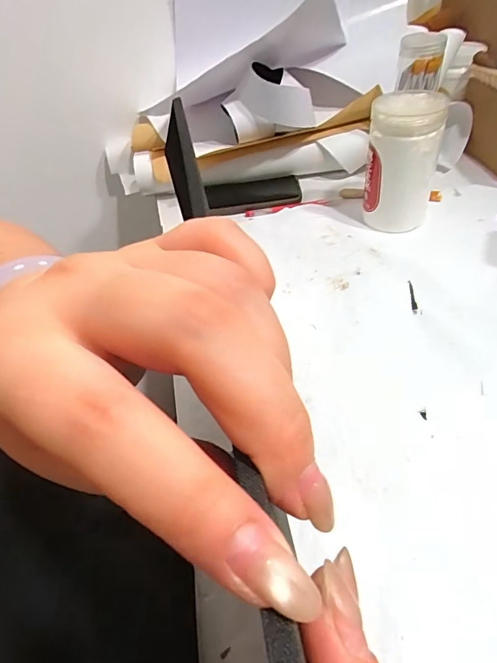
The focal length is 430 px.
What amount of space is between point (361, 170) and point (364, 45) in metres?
0.180

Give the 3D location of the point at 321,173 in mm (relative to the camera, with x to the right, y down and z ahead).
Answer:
(119, -258, 697)

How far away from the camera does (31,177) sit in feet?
2.866

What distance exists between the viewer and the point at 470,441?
34.9 centimetres

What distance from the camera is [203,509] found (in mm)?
76

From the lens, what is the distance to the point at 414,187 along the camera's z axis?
1.746 feet

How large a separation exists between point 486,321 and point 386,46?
1.540ft

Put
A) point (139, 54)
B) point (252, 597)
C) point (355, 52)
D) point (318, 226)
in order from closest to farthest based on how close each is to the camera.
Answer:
point (252, 597) < point (318, 226) < point (355, 52) < point (139, 54)

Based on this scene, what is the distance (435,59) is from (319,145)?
0.608 ft

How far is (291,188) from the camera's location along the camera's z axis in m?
0.673

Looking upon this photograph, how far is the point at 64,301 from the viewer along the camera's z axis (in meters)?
0.108

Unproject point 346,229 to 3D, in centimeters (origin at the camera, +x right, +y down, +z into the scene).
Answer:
(13.1, -13.7, 57.0)

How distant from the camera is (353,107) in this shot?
25.09 inches

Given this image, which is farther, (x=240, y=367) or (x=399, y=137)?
(x=399, y=137)

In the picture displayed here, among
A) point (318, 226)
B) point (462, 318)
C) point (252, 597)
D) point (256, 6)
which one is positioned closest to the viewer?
point (252, 597)

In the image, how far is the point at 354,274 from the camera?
506 millimetres

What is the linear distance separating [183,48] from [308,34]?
0.354m

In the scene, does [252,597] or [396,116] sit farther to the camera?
[396,116]

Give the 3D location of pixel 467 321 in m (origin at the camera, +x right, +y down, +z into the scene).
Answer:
(0.226, -0.010, 0.439)

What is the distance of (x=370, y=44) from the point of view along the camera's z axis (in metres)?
0.643

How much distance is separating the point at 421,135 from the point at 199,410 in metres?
0.388
